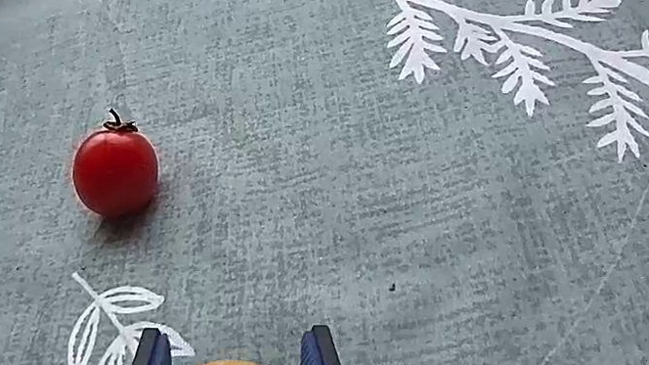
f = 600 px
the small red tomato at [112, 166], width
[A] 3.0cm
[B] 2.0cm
A
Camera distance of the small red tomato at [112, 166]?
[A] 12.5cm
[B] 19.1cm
B
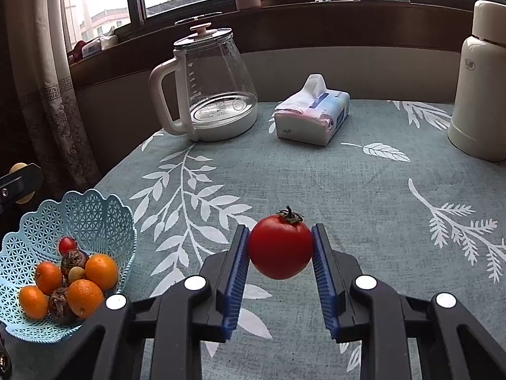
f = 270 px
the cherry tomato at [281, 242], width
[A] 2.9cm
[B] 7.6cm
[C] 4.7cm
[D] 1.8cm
A
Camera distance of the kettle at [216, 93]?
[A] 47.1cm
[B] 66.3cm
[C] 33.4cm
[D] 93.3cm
A
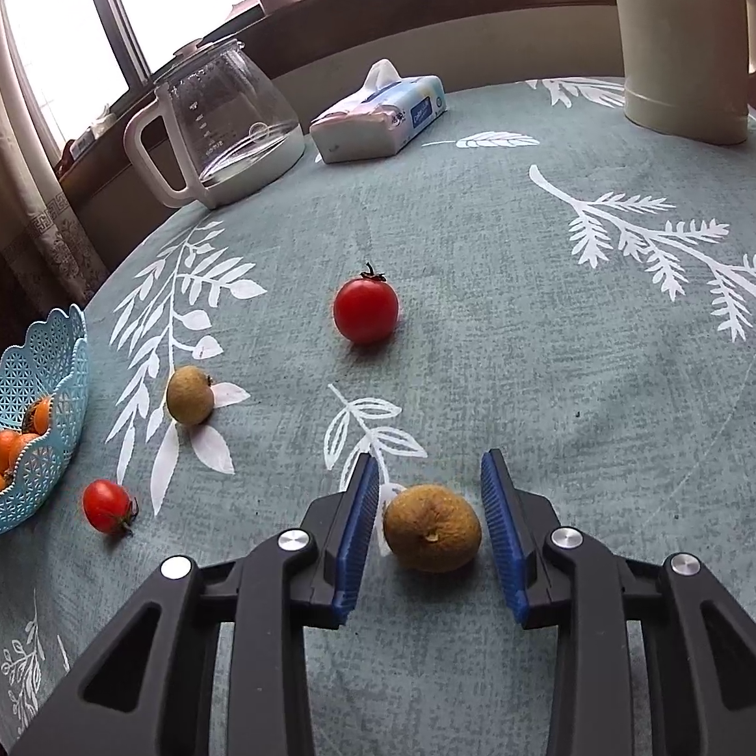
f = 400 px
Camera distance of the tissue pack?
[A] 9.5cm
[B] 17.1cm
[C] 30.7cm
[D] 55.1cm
C
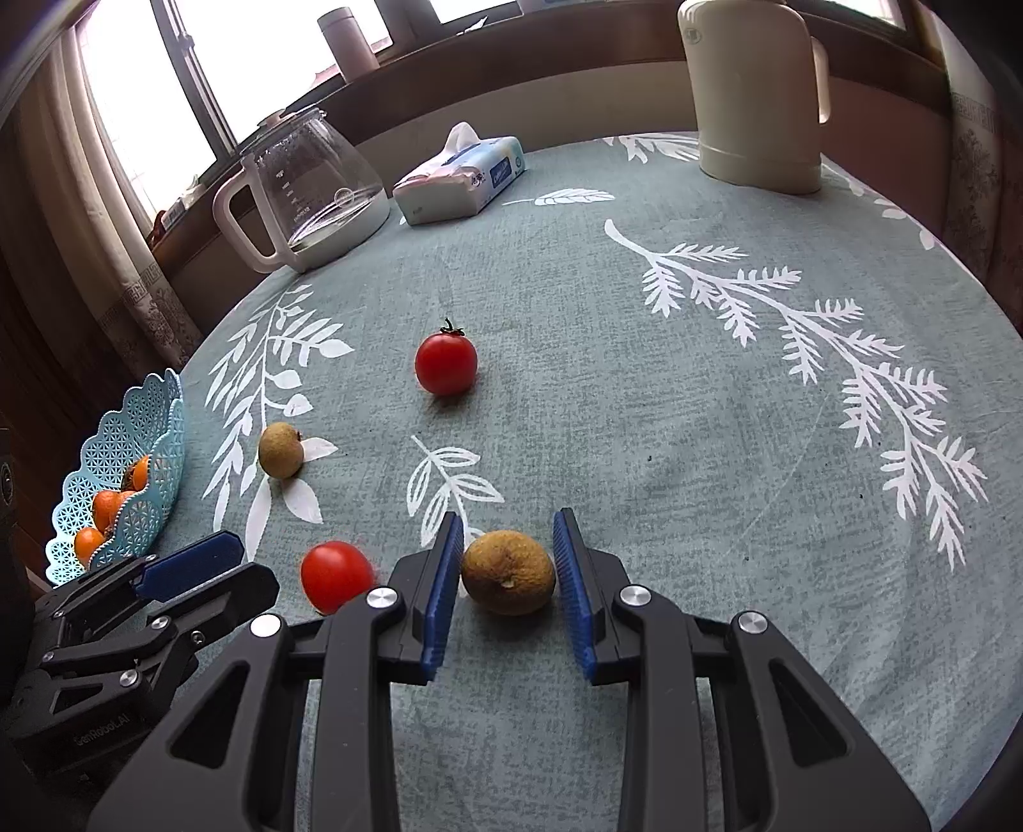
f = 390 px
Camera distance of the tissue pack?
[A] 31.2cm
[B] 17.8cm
A
